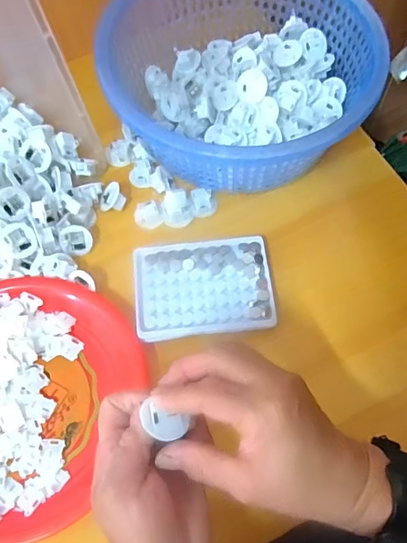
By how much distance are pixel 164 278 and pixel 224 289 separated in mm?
60

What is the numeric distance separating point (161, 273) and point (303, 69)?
278mm

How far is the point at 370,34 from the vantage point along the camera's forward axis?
48.3cm

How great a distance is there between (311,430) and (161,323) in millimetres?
205

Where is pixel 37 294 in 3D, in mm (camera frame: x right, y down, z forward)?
(-160, 24, 452)

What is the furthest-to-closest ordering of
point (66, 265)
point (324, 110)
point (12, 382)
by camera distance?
point (324, 110) → point (66, 265) → point (12, 382)

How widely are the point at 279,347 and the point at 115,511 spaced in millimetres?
232

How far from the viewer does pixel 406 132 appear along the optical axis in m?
1.14

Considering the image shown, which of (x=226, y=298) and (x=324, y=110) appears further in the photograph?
(x=324, y=110)

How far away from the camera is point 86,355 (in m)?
0.44

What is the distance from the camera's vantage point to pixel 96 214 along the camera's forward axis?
1.670ft

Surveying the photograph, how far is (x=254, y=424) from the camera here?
0.26m

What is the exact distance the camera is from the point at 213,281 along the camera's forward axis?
1.489 feet

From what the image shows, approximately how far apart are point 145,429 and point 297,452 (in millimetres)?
96

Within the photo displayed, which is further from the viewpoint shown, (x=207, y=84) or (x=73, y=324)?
(x=207, y=84)

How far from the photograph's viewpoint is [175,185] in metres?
0.53

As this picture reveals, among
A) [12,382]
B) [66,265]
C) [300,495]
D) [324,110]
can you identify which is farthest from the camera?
[324,110]

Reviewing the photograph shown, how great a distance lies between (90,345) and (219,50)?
0.38m

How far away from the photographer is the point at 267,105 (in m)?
0.52

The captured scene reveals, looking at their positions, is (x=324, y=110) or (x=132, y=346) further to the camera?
(x=324, y=110)

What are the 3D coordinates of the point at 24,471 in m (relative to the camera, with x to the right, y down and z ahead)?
(-0.152, 0.170, 0.382)

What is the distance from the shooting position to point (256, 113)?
514 millimetres

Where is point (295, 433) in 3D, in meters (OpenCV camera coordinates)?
(0.052, 0.092, 0.254)
